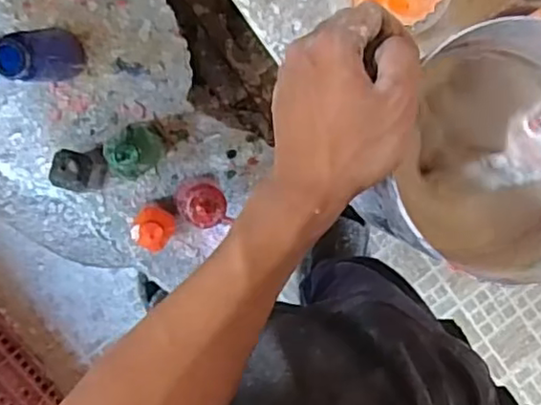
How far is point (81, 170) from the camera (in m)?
0.850
